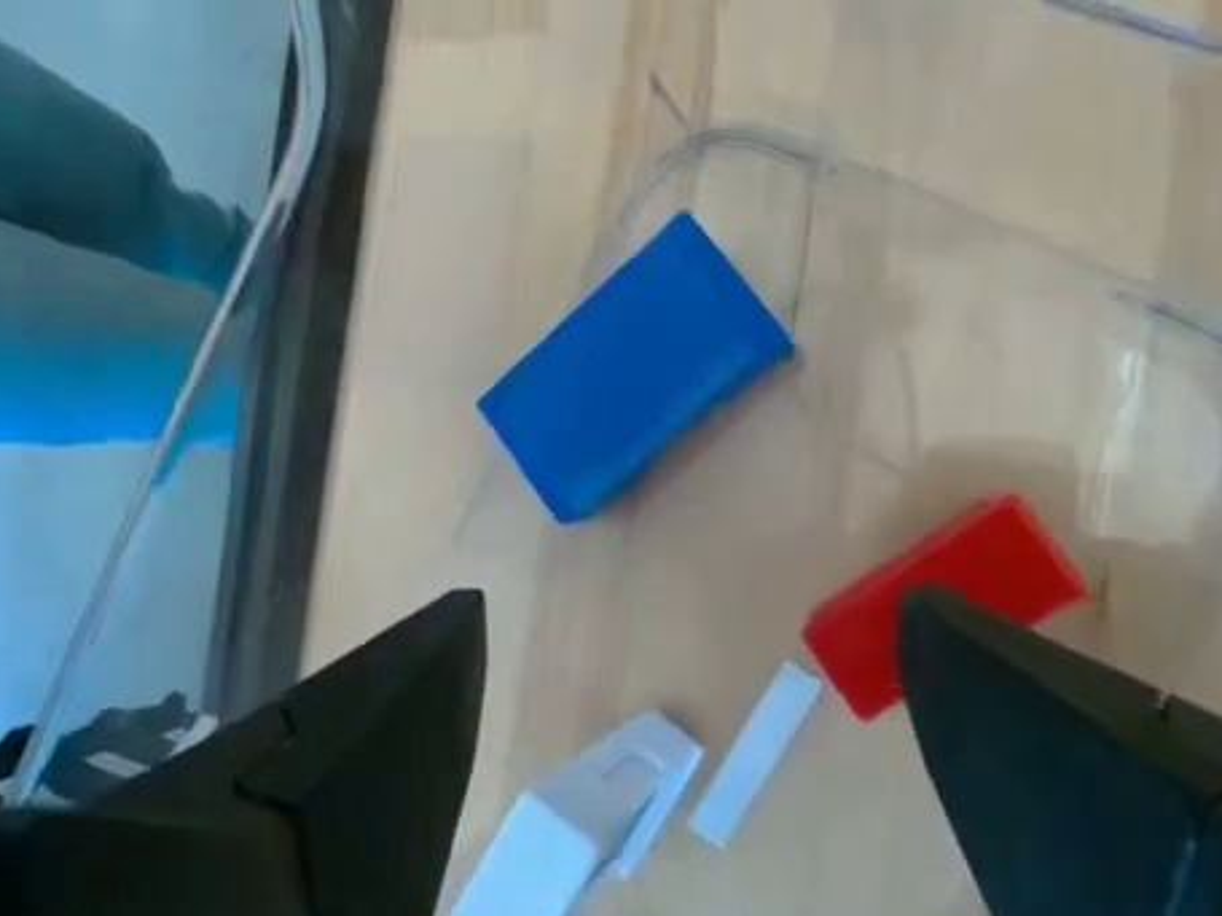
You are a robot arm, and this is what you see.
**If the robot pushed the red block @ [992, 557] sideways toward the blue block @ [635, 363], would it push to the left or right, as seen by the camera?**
left

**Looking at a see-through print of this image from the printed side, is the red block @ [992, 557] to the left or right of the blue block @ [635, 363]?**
right

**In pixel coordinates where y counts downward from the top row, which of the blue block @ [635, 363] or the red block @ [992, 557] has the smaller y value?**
the blue block

